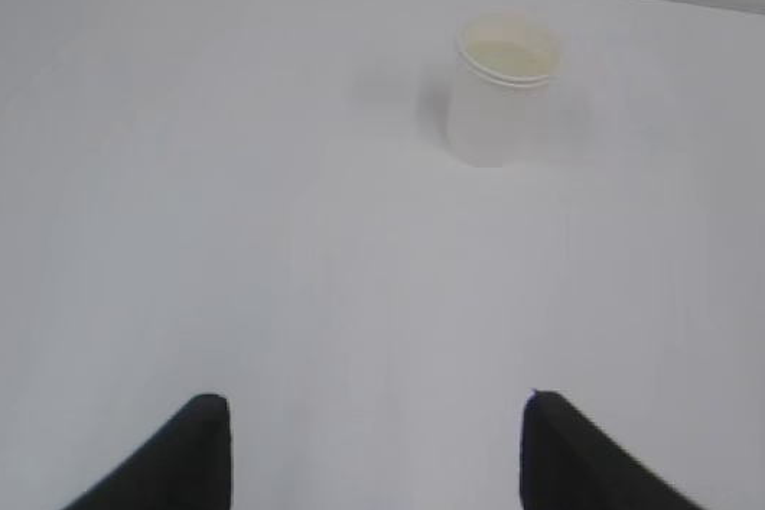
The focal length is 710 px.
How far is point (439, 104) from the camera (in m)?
0.565
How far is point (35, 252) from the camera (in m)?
0.434
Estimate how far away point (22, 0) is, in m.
0.586
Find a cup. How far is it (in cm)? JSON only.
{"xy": [510, 55], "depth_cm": 50.6}
